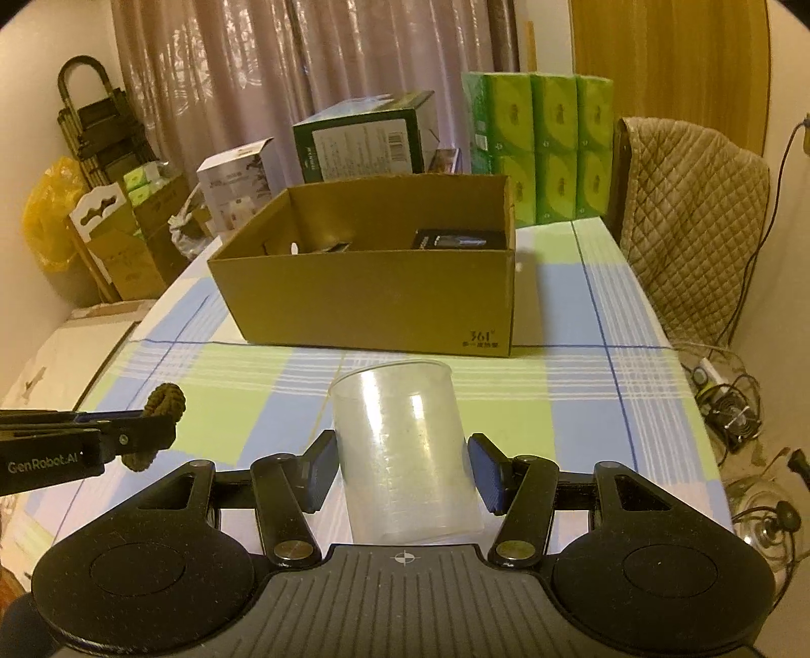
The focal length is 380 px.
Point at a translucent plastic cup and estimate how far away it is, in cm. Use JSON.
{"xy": [398, 423], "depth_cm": 12.9}
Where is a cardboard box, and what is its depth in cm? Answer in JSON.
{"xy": [380, 293], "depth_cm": 36.7}
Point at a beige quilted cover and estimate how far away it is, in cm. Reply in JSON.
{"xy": [696, 204], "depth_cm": 57.2}
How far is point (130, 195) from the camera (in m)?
1.207
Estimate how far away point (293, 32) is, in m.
1.072
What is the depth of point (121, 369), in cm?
47.5
